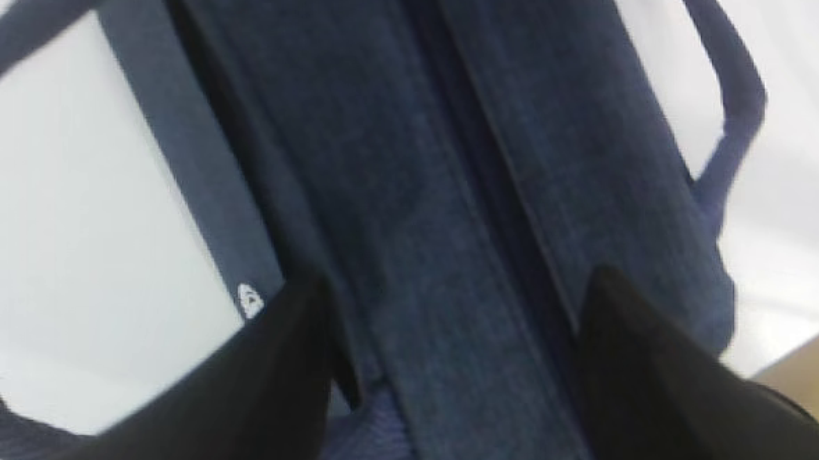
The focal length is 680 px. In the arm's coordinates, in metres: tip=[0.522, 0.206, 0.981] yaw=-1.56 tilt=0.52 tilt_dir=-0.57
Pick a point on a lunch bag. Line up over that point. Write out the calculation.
Lunch bag: pixel (280, 34)
Where the gripper would land: (424, 311)
Error right in the picture: about -0.031 m
Error up in the picture: about 0.055 m
Picture right, in the arm's axes = (cos(yaw), sin(yaw)) = (cos(-1.56), sin(-1.56)) = (0.011, -1.000)
Picture up, in the arm's axes = (-sin(yaw), cos(yaw)) = (1.000, 0.011)
Move = error right * picture right + error up * picture up = -0.031 * (0.011, -1.000) + 0.055 * (1.000, 0.011) = (0.055, 0.032) m
Target = tip + move = (0.522, 0.206) + (0.055, 0.032) = (0.577, 0.238) m
Length of the move = sqrt(0.055^2 + 0.032^2) = 0.064 m
Lined up before moving (within 0.02 m)? 0.064 >= 0.02, so no
